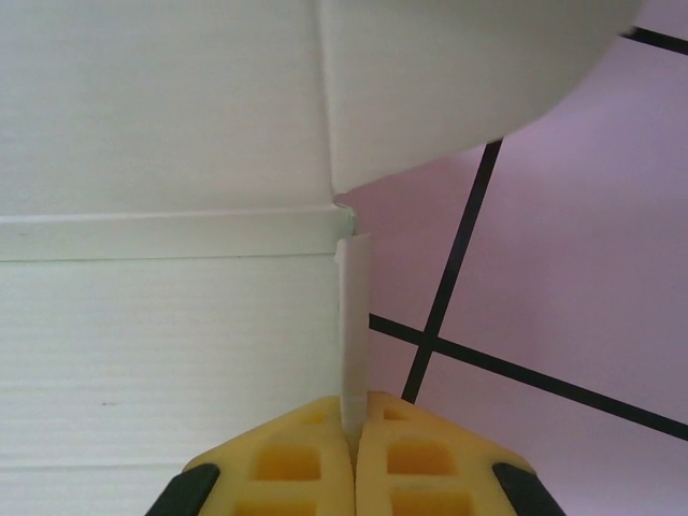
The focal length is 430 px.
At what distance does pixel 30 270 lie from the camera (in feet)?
0.399

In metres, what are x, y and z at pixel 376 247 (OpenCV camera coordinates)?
(0.009, -0.004, 0.119)

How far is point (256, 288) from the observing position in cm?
11.8

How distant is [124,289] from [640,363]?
14.3 centimetres

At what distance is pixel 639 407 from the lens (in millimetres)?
112

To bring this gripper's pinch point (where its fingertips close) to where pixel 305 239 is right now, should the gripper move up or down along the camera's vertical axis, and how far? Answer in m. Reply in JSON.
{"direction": "up", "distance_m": 0.041}

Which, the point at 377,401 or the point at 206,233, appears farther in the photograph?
the point at 206,233

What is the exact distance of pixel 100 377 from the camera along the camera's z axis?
11.9 cm

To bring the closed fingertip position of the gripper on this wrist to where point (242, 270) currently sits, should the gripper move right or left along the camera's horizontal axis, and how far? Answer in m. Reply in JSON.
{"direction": "left", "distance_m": 0.030}

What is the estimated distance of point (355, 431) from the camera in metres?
0.073

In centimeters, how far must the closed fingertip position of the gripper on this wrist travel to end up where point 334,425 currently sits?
1.8

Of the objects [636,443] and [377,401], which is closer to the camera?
[377,401]

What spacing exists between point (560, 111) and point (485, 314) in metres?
0.061

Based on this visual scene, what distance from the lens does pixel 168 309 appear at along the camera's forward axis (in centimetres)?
11.9

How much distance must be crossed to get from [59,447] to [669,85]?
0.199 m

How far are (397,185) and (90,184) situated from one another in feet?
0.295

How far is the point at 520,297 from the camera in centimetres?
11.6

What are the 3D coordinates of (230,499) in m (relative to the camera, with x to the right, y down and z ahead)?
(-0.015, 0.032, 0.056)

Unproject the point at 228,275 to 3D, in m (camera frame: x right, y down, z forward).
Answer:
(-0.032, 0.004, 0.119)

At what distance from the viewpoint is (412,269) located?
0.387ft

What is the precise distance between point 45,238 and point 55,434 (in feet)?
0.186

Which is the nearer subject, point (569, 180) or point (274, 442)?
point (274, 442)

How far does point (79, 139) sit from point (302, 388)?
9.9cm

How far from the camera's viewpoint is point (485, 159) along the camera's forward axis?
11.8cm

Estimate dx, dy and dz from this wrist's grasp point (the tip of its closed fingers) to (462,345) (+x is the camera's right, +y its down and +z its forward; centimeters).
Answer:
(3.0, -1.2, 2.3)
